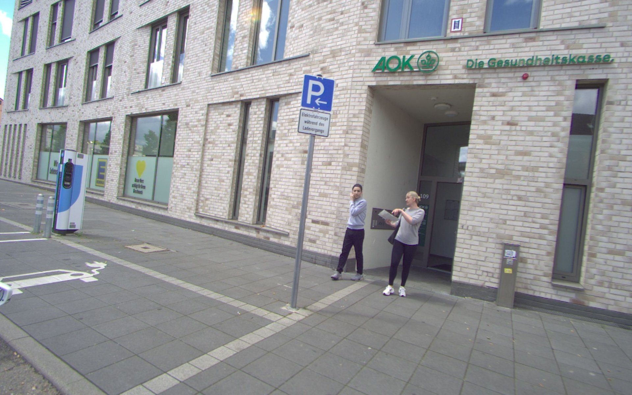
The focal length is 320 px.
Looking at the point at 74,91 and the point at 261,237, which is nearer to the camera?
the point at 261,237

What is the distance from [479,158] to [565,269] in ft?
7.46

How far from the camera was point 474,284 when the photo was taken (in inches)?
229

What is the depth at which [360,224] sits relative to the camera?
592 cm

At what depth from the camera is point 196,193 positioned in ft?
32.6

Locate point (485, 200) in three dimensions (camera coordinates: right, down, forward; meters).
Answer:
(3.00, -0.10, 5.81)

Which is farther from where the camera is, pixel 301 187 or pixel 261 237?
pixel 261 237

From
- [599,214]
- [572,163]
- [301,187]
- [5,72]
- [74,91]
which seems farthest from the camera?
[5,72]

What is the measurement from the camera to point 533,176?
5.52 meters

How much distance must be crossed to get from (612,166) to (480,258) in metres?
2.39

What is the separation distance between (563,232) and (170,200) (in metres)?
10.5

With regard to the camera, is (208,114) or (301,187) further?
(208,114)

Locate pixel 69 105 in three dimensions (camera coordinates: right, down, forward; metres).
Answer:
(-13.05, -5.12, 17.08)

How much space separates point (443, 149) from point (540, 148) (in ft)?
16.7

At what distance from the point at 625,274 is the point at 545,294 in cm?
110

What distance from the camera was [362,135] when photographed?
22.0ft

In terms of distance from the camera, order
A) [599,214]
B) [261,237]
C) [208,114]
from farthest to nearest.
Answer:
[208,114] > [261,237] > [599,214]

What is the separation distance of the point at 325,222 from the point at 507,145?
145 inches

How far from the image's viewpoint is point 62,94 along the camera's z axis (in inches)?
718

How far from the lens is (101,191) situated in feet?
48.1

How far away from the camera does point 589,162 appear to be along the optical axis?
5.39 m

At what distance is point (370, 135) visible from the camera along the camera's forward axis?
22.7 feet

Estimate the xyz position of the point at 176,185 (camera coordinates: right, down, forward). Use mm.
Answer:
(-4609, -672, 10632)
